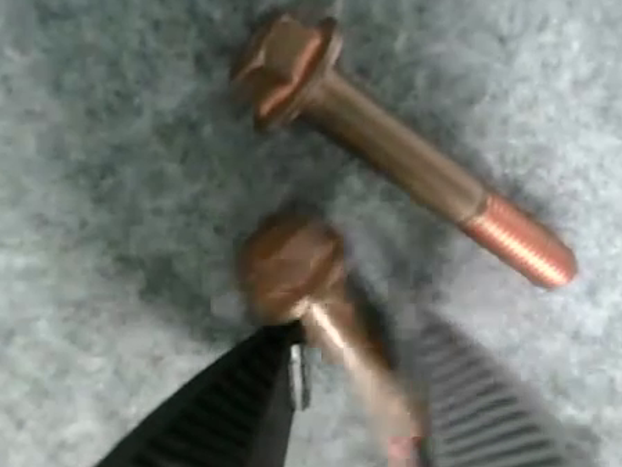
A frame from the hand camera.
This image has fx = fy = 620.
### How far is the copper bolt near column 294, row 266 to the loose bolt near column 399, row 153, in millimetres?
26 millimetres

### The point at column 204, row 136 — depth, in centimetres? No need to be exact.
10 centimetres

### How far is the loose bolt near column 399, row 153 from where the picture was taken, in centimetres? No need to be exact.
10 centimetres

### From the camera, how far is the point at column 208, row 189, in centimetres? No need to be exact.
11 centimetres

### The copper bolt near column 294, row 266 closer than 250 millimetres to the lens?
Yep

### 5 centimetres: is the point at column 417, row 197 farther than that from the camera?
Yep

